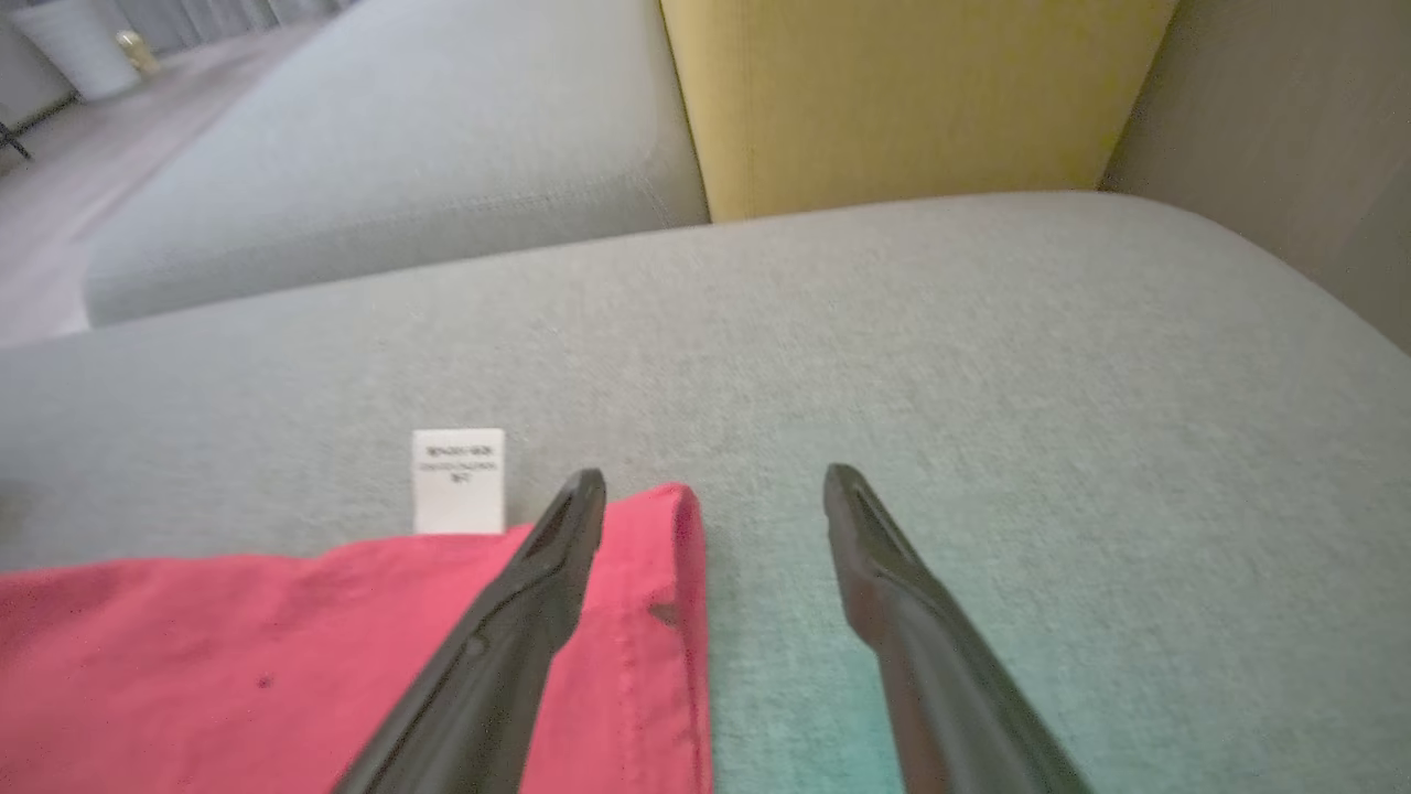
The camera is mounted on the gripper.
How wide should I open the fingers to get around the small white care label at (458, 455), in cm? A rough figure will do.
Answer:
3 cm.
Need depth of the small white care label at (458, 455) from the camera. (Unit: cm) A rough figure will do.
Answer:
16 cm.
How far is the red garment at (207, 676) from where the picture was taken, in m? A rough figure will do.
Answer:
0.14 m.
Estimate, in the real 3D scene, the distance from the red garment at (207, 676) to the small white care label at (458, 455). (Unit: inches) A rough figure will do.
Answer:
3 in.
